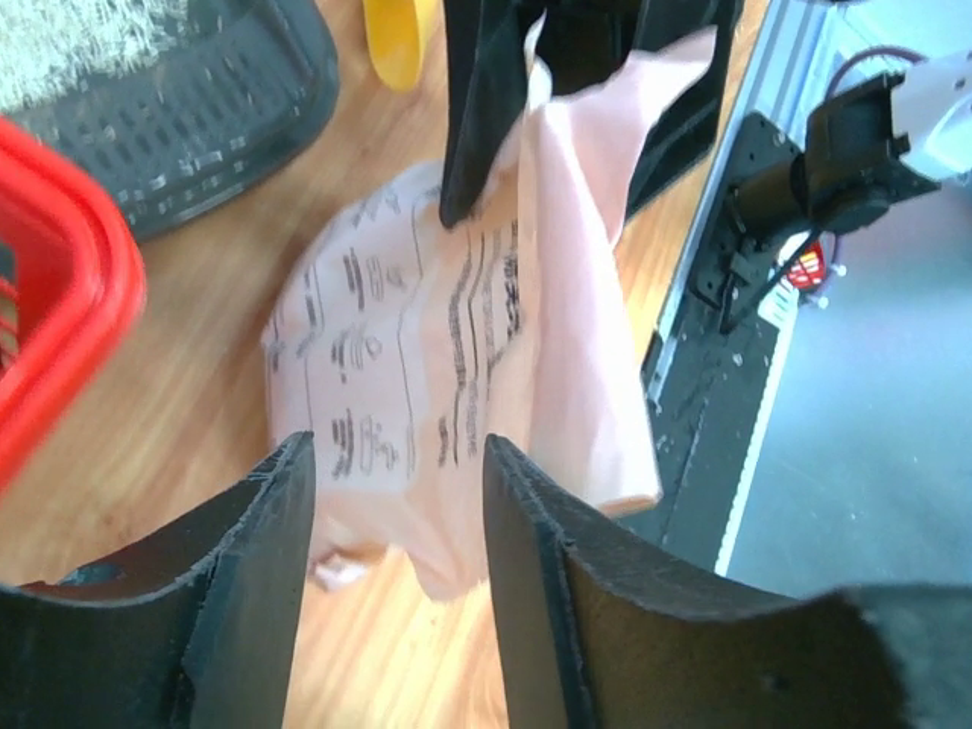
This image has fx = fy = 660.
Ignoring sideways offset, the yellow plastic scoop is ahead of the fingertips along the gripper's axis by 35 cm.
